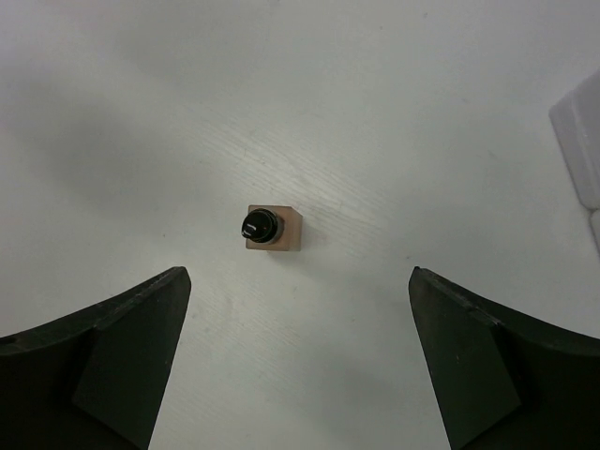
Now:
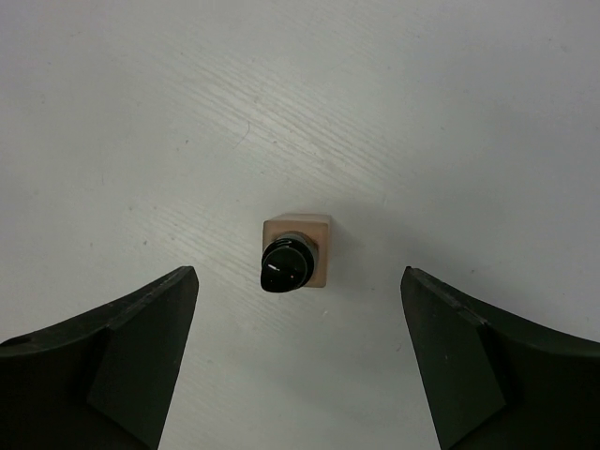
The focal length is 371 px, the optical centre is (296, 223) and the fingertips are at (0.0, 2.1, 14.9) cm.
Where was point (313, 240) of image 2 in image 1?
[281, 217]
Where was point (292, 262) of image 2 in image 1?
[263, 223]
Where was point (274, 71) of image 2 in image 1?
[264, 114]
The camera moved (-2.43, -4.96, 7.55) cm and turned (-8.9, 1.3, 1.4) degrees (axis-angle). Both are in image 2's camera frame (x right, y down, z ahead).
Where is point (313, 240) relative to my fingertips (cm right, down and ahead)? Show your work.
Match in image 1: (281, 217)
Lens distortion: small
Without the rotation = (281, 217) rotated by (8.9, -1.3, -1.4) degrees = (271, 159)
Shift in y = 159 - 240 = -81 px
Pixels from centre = 159 - 223 = -64 px
Depth = (focal length * move down - pixels from centre * move ahead) / shift = (371 * (-4.96) - (-64) * 7.55) / (-81) = (-1840.16 - (-483.2)) / (-81) = -1356.96 / (-81) = 16.8 cm
Right of the camera = (x - centre x) * depth / focal length = (313 - 296) * 16.8 / 371 = 0.8 cm
Down from the camera = (y - centre y) * depth / focal length = (240 - 223) * 16.8 / 371 = 0.8 cm
From the fingertips = (right, down, depth) - fingertips = (0.8, 0.8, 16.8) - (0.0, 2.1, 14.9) = (0.8, -1.3, 1.9) cm
Is that point where the fingertips would close? no
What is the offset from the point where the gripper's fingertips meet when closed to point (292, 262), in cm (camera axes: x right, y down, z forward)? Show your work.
Match in image 1: (263, 223)
Lens distortion: small
Without the rotation = (263, 223) rotated by (8.9, -1.3, -1.4) degrees = (253, 166)
Shift in y = 166 - 262 = -96 px
Pixels from centre = 166 - 223 = -57 px
Depth = (focal length * move down - pixels from centre * move ahead) / shift = (371 * (-4.96) - (-57) * 7.55) / (-96) = (-1840.16 - (-430.35)) / (-96) = -1409.81 / (-96) = 14.7 cm
Right of the camera = (x - centre x) * depth / focal length = (292 - 296) * 14.7 / 371 = -0.2 cm
Down from the camera = (y - centre y) * depth / focal length = (262 - 223) * 14.7 / 371 = 1.5 cm
From the fingertips = (right, down, depth) - fingertips = (-0.2, 1.5, 14.7) - (0.0, 2.1, 14.9) = (-0.2, -0.6, -0.2) cm
Is that point where the fingertips would close? yes
